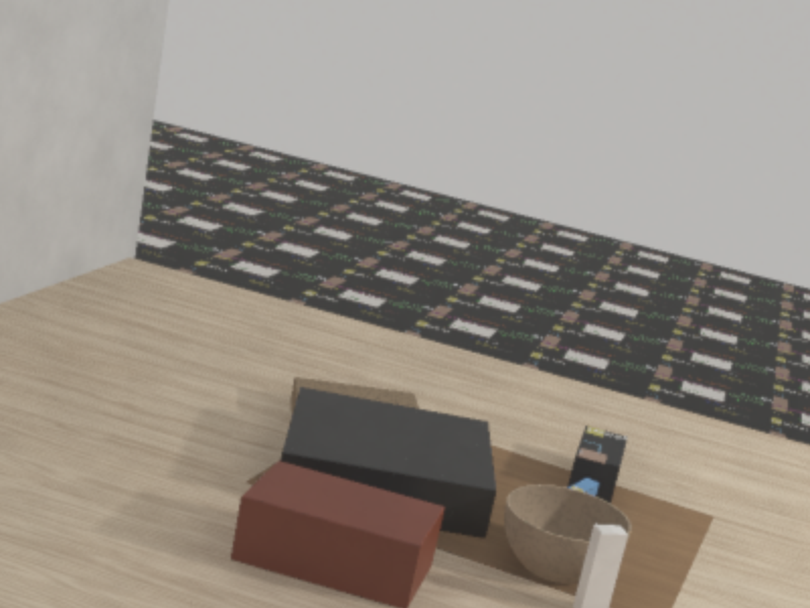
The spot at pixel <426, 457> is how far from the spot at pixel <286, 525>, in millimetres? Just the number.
161
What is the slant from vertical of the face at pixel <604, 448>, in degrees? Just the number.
90
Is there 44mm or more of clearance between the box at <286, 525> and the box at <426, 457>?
Nope.
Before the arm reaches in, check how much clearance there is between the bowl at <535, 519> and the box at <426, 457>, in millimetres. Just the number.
11
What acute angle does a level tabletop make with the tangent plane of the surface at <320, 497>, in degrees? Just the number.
0
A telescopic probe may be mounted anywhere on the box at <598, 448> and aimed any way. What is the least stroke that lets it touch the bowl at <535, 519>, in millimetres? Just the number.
89
